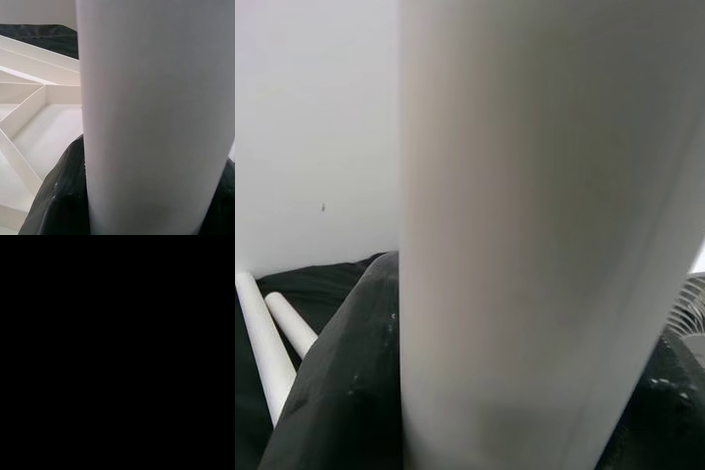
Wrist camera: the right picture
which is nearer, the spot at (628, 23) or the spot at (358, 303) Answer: the spot at (628, 23)
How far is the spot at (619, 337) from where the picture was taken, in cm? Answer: about 6.3 centimetres
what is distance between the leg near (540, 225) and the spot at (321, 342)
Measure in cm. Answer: about 3.9 centimetres
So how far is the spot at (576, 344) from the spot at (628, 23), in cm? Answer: about 4.3 centimetres
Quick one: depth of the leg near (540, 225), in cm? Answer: about 5.3 centimetres
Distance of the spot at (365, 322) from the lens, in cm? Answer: about 6.2 centimetres
